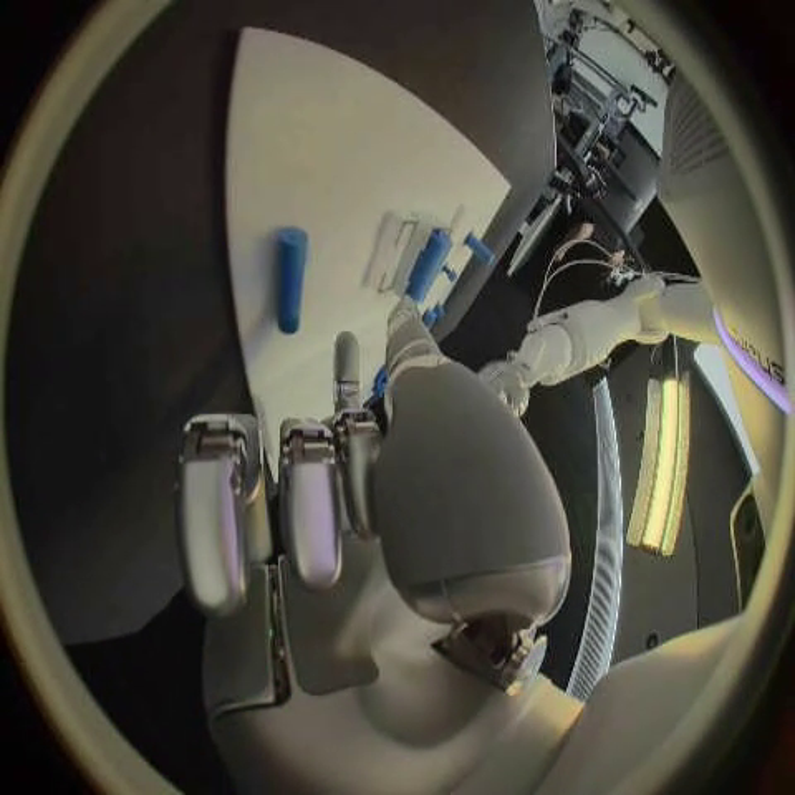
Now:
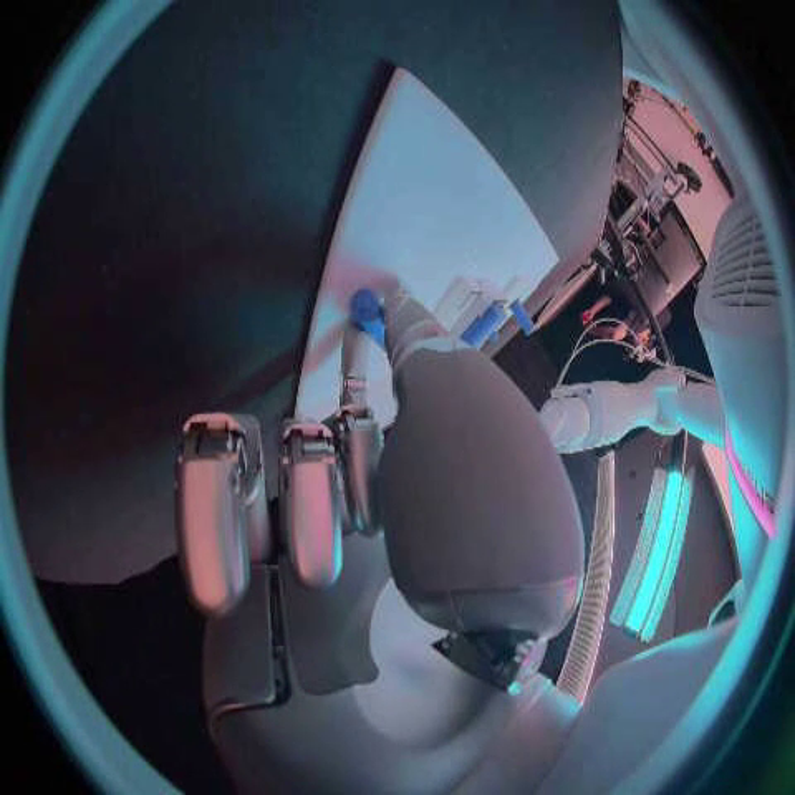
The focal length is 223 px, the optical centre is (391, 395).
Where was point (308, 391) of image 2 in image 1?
[258, 375]
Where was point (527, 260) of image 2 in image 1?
[471, 189]
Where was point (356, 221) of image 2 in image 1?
[247, 183]
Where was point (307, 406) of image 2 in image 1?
[261, 390]
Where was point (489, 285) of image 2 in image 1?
[427, 214]
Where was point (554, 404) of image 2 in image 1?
[531, 338]
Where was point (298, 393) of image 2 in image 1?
[249, 379]
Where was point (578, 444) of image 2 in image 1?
[563, 372]
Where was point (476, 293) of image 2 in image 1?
[411, 223]
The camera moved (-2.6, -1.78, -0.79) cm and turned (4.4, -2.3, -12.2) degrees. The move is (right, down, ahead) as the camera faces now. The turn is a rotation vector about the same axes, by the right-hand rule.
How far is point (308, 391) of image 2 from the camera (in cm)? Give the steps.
Same point in image 1: (258, 375)
Lens distortion: too large to triangulate
Depth by eye ≈ 15.3 cm
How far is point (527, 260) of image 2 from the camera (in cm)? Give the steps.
Same point in image 1: (471, 189)
Lens distortion: too large to triangulate
Depth by eye ≈ 21.0 cm
